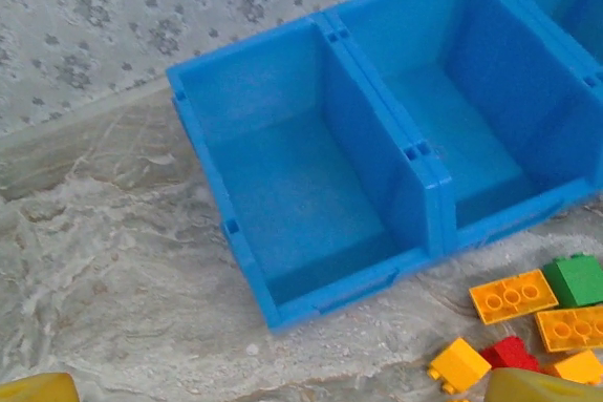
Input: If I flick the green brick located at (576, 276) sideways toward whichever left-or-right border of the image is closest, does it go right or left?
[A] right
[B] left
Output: A
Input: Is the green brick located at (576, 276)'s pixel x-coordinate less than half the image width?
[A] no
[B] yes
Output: A
